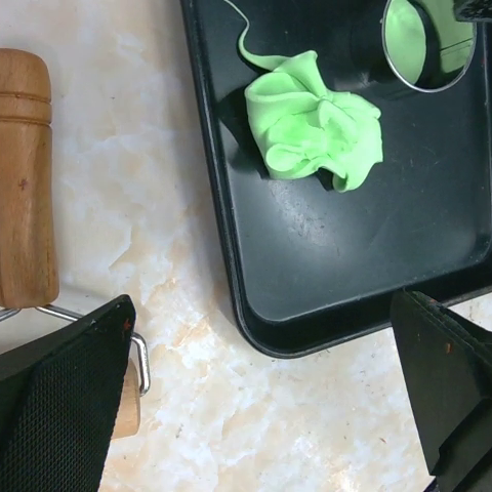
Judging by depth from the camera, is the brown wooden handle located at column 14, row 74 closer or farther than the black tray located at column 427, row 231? closer
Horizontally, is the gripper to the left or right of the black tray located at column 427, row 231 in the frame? left
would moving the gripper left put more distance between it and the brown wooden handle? no
